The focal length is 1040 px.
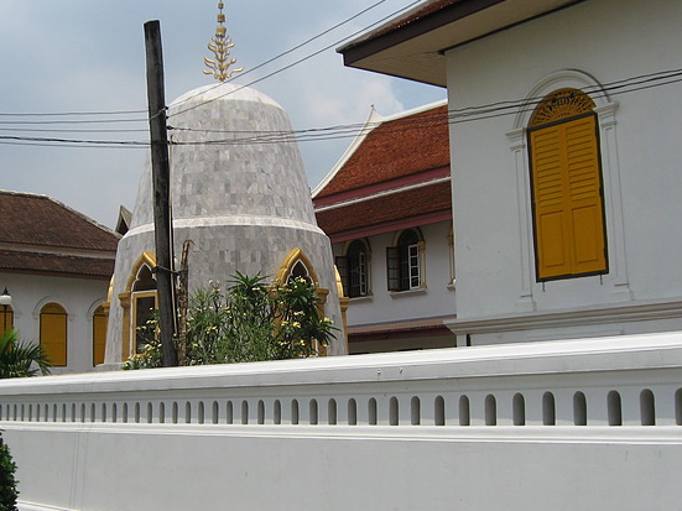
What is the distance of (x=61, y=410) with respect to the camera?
10.1 m

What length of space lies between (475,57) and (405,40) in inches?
35.3

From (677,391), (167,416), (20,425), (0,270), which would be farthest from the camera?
(0,270)

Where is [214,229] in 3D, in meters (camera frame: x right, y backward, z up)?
(-2.28, -18.66, 0.47)

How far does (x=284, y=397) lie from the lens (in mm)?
7445

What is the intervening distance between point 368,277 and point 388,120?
5.18 m

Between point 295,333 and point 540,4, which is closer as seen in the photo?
point 540,4

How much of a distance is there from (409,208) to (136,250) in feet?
26.3

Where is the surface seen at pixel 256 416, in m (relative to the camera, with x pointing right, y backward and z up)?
(-0.62, -7.66, -1.19)

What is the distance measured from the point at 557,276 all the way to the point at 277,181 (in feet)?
29.3

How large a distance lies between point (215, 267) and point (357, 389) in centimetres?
1193

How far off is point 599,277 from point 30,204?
26.4m

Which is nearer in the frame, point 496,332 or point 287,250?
point 496,332

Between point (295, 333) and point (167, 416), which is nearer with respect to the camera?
point (167, 416)

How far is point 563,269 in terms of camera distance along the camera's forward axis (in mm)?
11794

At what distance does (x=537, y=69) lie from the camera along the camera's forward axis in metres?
12.1

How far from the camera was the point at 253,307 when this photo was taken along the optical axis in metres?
15.0

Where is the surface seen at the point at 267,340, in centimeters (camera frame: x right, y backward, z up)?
(-97, -1380, -114)

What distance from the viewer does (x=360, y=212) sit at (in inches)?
1051

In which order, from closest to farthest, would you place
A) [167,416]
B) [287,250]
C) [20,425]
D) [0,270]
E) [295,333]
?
[167,416] → [20,425] → [295,333] → [287,250] → [0,270]

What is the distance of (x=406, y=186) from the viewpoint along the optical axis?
26251mm

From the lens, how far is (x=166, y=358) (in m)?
12.9

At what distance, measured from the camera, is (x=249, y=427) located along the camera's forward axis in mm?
7674
